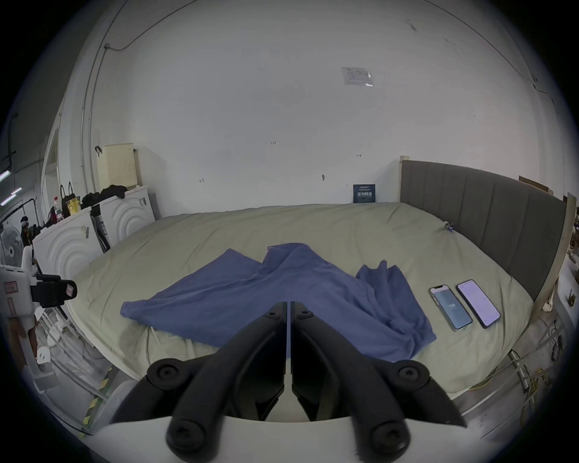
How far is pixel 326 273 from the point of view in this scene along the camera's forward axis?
1.458ft

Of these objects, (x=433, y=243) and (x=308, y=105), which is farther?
(x=308, y=105)

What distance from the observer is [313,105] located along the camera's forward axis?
0.98 m

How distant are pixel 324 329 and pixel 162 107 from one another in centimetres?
193.6

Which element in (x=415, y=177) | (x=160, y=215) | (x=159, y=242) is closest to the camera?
(x=159, y=242)

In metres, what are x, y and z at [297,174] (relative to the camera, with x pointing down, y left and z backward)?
(-0.413, -0.056, -1.194)

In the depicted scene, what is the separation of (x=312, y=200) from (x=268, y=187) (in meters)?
0.34

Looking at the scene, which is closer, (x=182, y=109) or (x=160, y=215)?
(x=182, y=109)

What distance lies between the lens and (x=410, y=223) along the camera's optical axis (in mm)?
657

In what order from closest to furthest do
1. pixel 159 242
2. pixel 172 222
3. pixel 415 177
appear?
pixel 159 242 → pixel 415 177 → pixel 172 222

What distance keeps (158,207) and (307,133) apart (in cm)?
157.1

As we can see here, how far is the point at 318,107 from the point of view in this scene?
0.98 m

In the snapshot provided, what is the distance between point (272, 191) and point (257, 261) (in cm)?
81.8

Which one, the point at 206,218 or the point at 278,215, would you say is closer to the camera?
the point at 278,215

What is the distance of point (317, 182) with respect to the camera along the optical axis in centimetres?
120.4

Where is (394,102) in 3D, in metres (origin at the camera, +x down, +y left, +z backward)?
(-0.973, -0.783, -0.879)

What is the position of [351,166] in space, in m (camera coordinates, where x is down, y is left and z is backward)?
(-0.471, -0.448, -1.130)

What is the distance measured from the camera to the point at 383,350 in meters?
0.22

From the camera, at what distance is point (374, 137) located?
102.4cm

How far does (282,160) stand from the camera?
1.16 metres

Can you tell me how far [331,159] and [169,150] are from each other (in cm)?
140.1

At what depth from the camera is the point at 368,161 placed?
109.7cm

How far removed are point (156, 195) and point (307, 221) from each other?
1.55 meters
